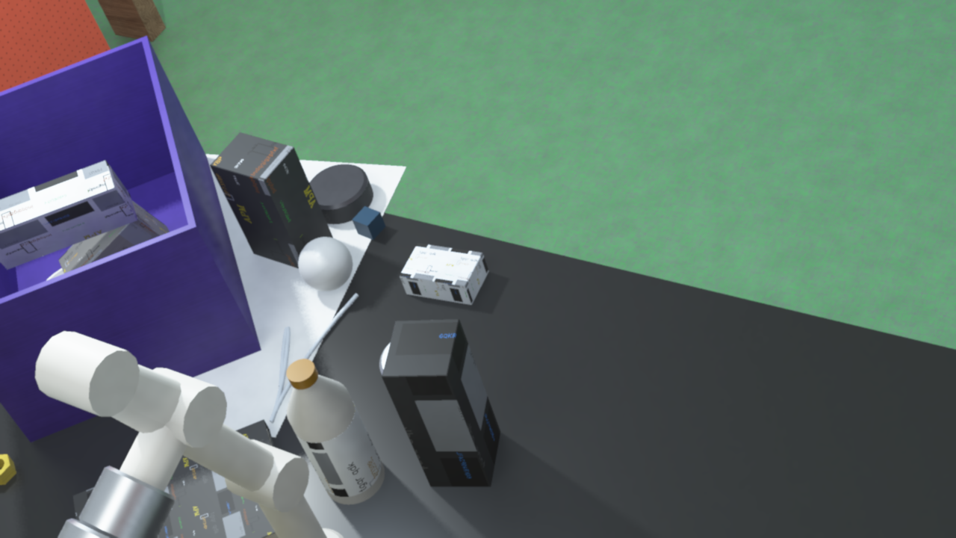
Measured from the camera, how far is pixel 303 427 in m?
1.516

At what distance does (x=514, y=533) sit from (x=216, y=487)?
35.0 cm

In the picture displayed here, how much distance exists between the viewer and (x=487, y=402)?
5.187 feet

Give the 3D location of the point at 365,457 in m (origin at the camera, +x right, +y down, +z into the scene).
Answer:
(-0.121, 0.202, 1.576)

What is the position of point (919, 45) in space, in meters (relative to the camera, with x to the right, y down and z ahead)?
(0.947, -0.479, 3.151)

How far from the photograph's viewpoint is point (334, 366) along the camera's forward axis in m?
1.754

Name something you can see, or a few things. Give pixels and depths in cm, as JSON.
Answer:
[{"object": "box", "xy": [444, 273], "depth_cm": 176.6}]

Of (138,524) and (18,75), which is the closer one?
(138,524)

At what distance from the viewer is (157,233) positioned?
1.820 m

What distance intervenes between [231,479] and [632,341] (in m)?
0.521

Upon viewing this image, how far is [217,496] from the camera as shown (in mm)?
1632

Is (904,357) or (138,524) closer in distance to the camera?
(138,524)

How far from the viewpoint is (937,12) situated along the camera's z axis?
126.38 inches

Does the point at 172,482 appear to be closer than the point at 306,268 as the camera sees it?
Yes

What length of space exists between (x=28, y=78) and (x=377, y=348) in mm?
1458

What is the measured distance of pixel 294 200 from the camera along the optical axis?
1.818 meters

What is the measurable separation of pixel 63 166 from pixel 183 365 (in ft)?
1.330

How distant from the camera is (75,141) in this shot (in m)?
1.988
